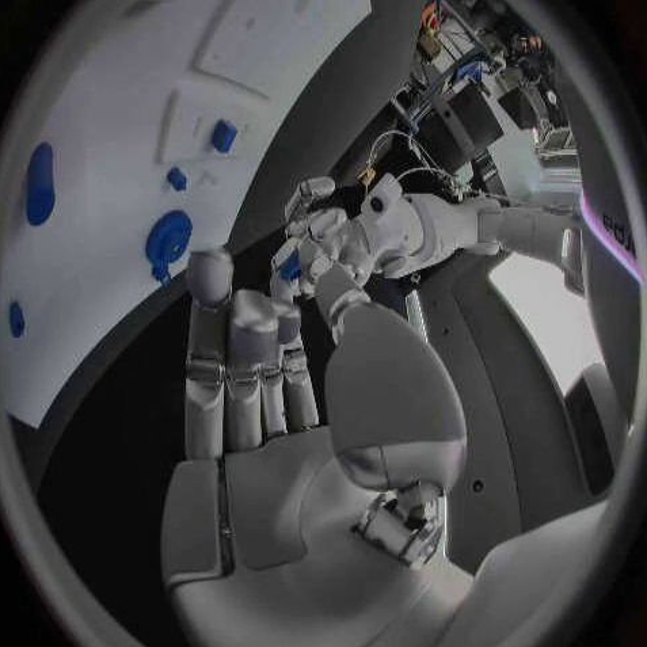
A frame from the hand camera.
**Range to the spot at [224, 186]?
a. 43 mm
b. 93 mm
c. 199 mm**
c

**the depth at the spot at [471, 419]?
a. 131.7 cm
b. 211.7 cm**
a

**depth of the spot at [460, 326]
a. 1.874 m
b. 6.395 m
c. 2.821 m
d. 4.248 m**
a

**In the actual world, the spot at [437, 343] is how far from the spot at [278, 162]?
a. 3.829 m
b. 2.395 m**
b

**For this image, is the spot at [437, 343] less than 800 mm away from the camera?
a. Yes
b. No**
b

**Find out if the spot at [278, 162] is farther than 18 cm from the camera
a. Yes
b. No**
a

